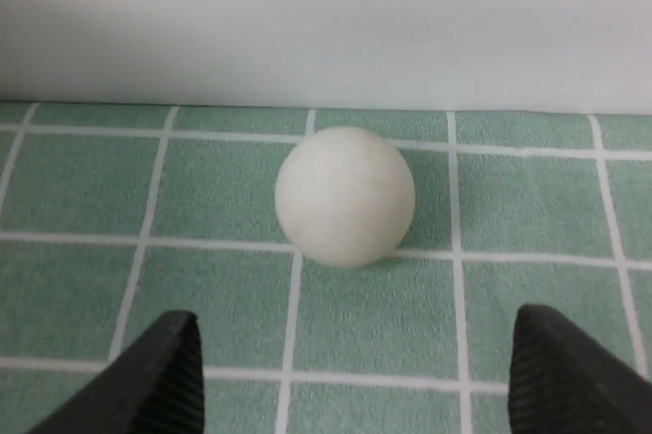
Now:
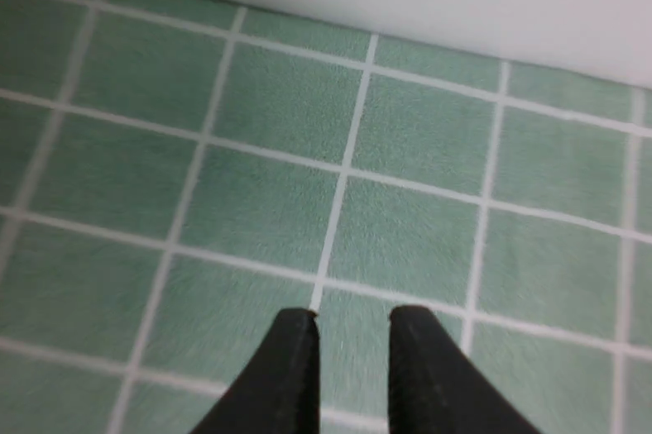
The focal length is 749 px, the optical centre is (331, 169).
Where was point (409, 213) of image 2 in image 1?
[375, 282]
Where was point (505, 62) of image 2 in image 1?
[450, 112]
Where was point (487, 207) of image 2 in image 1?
[461, 261]
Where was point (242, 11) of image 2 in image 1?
[175, 109]
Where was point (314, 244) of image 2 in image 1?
[274, 334]
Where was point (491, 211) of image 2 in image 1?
[465, 264]
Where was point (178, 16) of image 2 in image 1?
[105, 126]
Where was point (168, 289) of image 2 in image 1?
hidden
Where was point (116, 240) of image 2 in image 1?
[53, 368]
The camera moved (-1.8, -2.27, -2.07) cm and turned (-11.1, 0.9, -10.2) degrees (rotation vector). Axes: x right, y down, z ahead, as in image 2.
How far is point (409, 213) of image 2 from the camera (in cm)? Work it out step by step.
In image 1: (375, 282)
Lens distortion: small
Without the rotation = (375, 282) rotated by (11.1, -0.9, 10.2) degrees = (355, 142)
Disparity in y = 142 - 213 = -71 px
Pixels from centre = 142 - 169 = -27 px
Depth = (focal length * move down - pixels from centre * move ahead) / disparity = (749 * (-2.27) - (-27) * (-2.07)) / (-71) = (-1700.23 - 55.89) / (-71) = -1756.12 / (-71) = 24.7 cm
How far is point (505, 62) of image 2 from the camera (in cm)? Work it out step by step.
In image 1: (450, 112)
Lens distortion: small
Without the rotation = (450, 112) rotated by (11.1, -0.9, 10.2) degrees = (463, -15)
Disparity in y = -15 - 62 = -77 px
Pixels from centre = -15 - 169 = -184 px
Depth = (focal length * move down - pixels from centre * move ahead) / disparity = (749 * (-2.27) - (-184) * (-2.07)) / (-77) = (-1700.23 - 380.88) / (-77) = -2081.11 / (-77) = 27.0 cm
